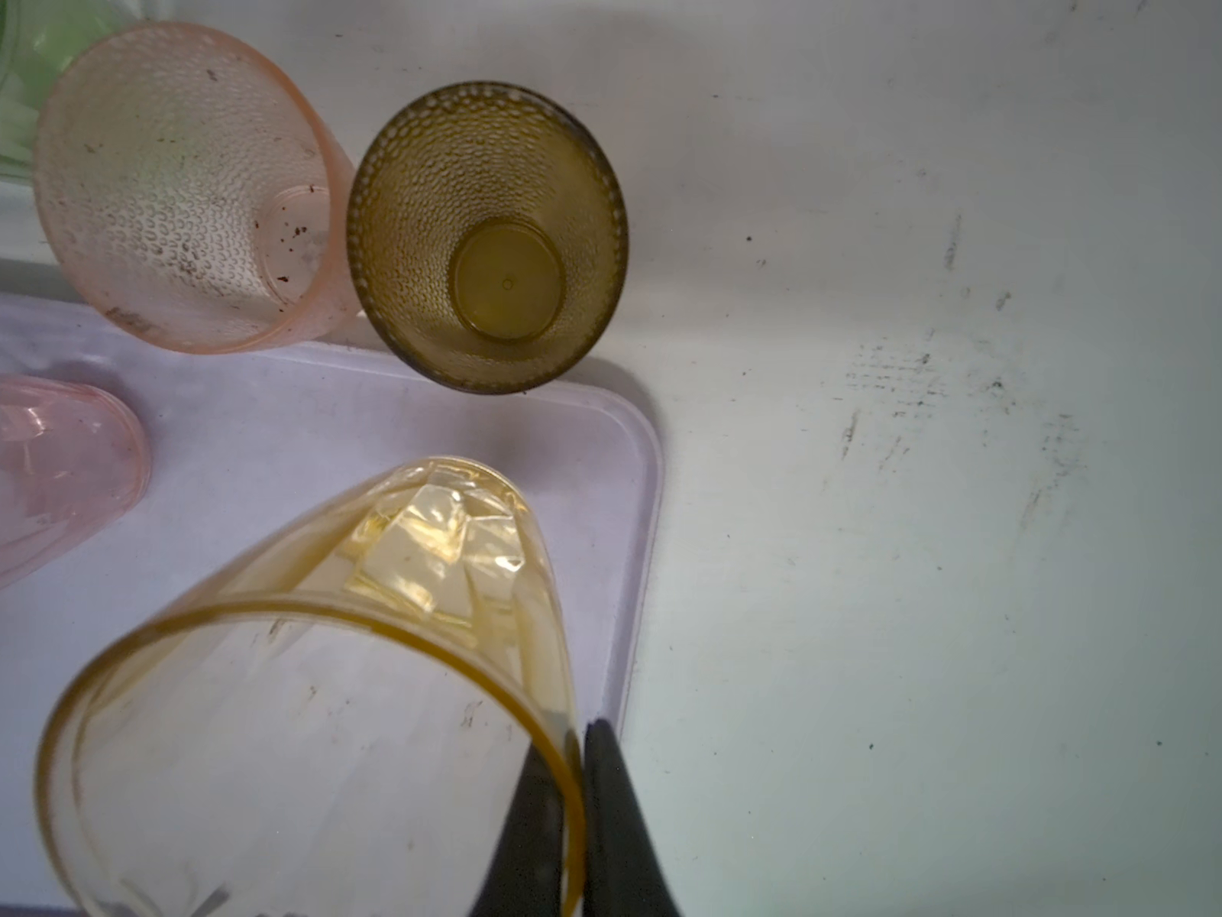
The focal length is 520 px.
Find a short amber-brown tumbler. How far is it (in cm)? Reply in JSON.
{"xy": [486, 215], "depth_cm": 19.7}
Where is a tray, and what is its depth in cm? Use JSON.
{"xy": [267, 428], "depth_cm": 21.2}
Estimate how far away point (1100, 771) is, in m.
0.266
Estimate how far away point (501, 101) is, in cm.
13.2
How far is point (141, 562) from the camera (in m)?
0.218
